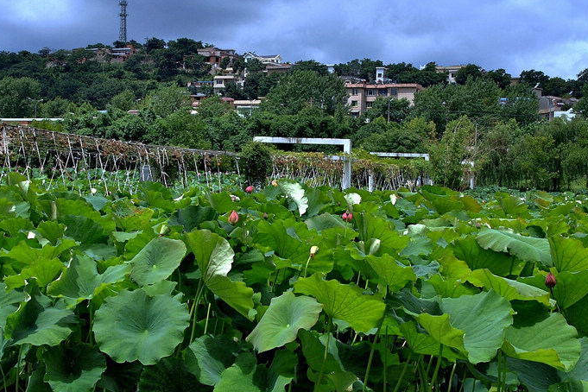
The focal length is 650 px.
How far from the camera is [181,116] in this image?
123ft

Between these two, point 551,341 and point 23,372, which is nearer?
point 551,341

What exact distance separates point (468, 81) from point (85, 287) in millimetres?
75197

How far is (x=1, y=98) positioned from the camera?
59.8 meters

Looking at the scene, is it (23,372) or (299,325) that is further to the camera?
(23,372)

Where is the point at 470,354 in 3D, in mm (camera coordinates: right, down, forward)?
(364, 328, 1348)

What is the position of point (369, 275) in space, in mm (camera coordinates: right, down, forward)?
(197, 208, 1705)

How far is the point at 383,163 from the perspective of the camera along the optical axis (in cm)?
3463

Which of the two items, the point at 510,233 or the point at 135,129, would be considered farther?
the point at 135,129

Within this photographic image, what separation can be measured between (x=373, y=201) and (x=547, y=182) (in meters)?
39.6

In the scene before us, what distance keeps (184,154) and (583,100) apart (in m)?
54.5

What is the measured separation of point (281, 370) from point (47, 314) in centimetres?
58

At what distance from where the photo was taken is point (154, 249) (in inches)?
66.3

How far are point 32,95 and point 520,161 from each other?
52.2 m

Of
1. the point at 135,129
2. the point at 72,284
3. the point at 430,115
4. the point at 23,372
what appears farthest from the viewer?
the point at 430,115

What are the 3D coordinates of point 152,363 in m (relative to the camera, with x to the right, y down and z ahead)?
(-0.31, 0.37, 1.41)

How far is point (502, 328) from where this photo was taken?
134 cm

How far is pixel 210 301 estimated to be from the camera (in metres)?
1.75

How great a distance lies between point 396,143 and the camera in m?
50.7

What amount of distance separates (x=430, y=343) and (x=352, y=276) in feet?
1.56

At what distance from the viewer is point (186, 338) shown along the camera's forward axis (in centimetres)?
179

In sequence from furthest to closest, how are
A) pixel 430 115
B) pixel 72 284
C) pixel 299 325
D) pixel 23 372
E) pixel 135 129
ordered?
pixel 430 115, pixel 135 129, pixel 23 372, pixel 72 284, pixel 299 325

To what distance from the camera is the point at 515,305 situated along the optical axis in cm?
152
